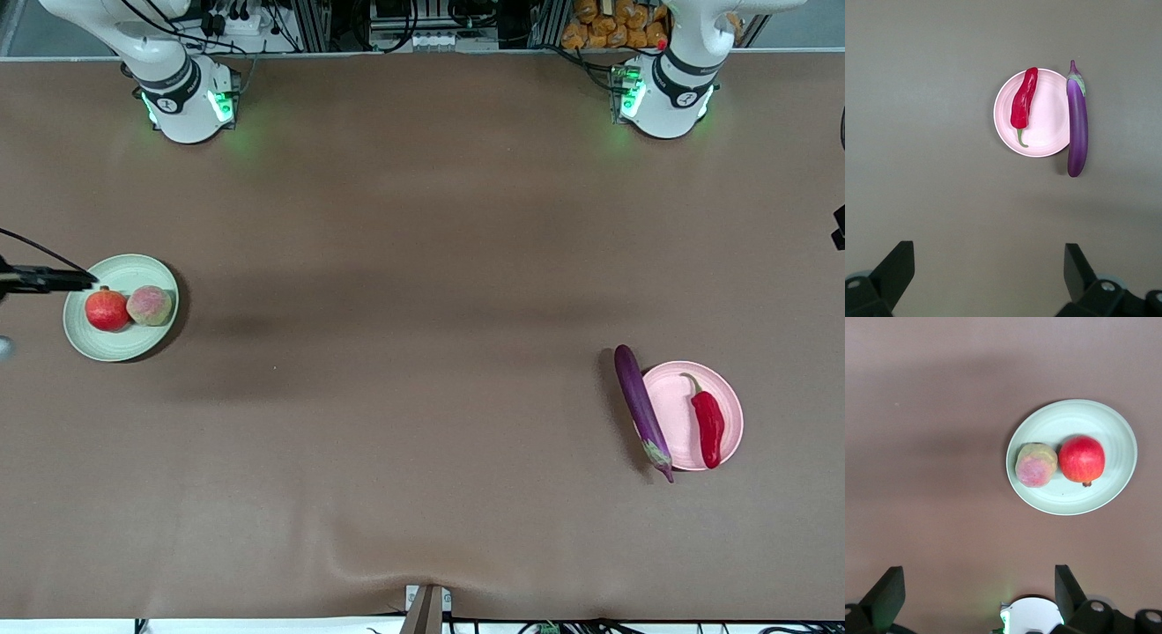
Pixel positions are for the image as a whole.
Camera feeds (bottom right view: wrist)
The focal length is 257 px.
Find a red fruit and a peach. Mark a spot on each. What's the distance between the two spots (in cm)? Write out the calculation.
Red fruit: pixel (1082, 460), depth: about 41.3 cm
Peach: pixel (1036, 463), depth: about 42.9 cm
Offset across the image: about 7.3 cm
Depth offset = 42.9 - 41.3 = 1.6 cm
Total distance = sqrt(offset across the image^2 + depth offset^2) = sqrt(7.3^2 + 1.6^2) = 7.5 cm
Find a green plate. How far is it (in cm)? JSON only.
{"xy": [1074, 414], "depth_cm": 43.5}
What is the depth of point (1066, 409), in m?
0.430
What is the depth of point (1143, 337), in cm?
37.2
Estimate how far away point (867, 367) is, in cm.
44.0
